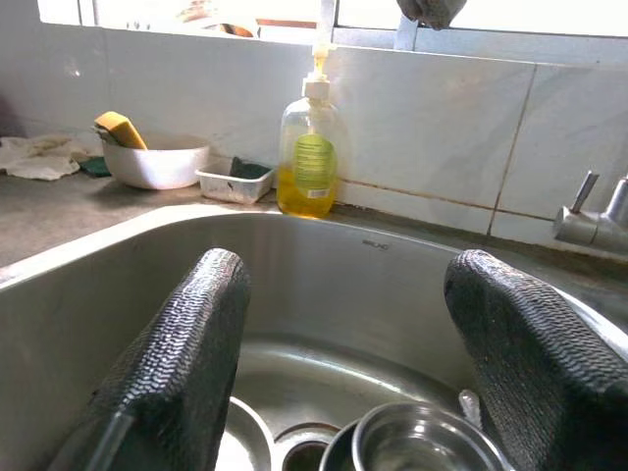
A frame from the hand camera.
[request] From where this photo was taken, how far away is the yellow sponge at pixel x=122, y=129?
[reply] 0.449 meters.
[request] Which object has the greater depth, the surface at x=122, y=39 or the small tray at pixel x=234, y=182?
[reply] The surface at x=122, y=39.
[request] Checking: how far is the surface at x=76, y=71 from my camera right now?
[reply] 0.612 meters.
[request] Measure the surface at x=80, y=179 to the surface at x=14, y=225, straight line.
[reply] 0.164 meters.
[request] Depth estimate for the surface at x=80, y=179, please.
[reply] 0.514 meters.
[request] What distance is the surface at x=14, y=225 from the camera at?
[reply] 0.364 meters.
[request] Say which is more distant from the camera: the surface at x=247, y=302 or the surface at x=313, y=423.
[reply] The surface at x=313, y=423.
